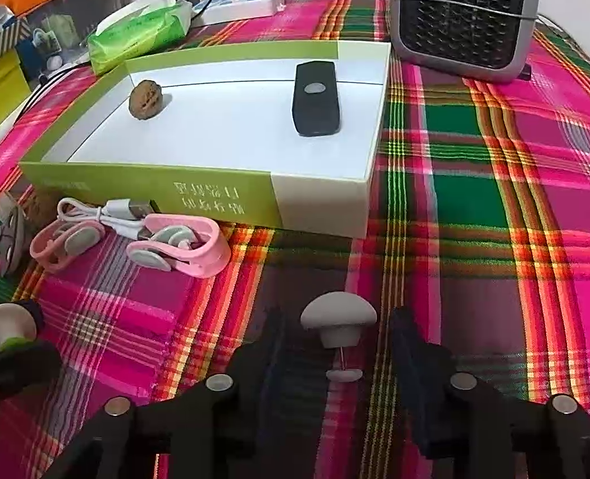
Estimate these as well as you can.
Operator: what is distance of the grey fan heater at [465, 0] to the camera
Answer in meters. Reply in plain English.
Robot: Maybe 0.182 meters.
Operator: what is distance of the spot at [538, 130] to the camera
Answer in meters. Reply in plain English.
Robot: Maybe 0.186 meters.
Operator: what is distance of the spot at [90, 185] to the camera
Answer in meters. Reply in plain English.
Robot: Maybe 0.176 meters.
